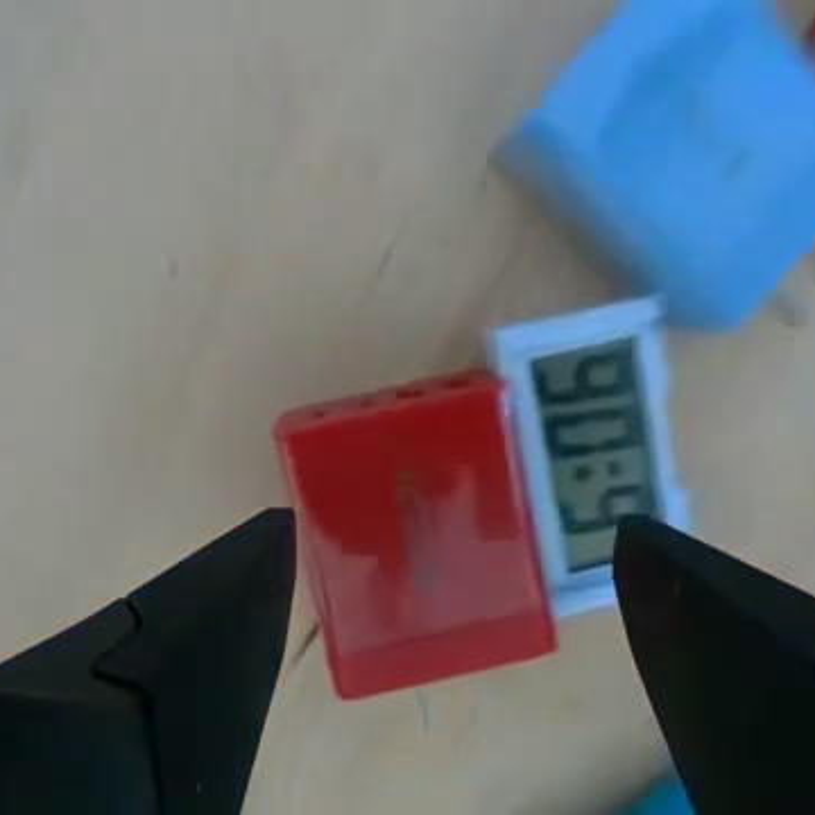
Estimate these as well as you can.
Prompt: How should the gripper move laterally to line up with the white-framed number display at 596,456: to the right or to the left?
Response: Right

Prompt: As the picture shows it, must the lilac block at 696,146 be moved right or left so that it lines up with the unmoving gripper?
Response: Left

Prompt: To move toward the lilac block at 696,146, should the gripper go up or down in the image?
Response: Up

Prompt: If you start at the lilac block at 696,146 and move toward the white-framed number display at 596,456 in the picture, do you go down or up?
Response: Down

